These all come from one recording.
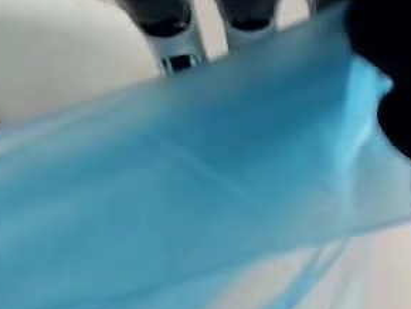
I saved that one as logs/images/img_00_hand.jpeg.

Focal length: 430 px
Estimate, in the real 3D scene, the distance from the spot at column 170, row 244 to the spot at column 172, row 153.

I get 6.7 centimetres.

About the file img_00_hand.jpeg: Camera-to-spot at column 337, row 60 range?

Depth: 12.6 centimetres.

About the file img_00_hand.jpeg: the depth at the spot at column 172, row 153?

I'd estimate 16.9 centimetres.

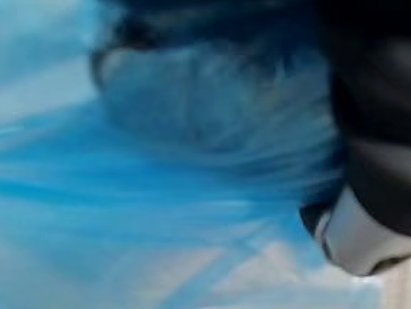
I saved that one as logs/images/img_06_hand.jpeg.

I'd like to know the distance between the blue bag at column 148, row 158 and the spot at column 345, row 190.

About 7.6 centimetres apart.

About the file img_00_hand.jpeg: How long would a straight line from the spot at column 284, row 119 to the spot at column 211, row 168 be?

Somewhere around 3.5 centimetres.

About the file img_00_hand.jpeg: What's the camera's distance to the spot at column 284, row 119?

It's roughly 14.4 centimetres from the lens.

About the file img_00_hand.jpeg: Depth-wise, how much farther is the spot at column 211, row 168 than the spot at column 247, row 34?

About 3.3 centimetres.

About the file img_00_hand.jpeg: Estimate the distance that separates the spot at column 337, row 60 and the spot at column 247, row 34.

Best guess: 2.7 centimetres.

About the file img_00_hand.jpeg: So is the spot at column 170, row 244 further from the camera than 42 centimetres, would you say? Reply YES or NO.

NO

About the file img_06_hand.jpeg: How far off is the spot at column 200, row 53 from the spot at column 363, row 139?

That's roughly 5.8 centimetres.

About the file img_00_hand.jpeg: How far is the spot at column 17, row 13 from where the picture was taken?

The spot at column 17, row 13 sits about 66.4 centimetres away.

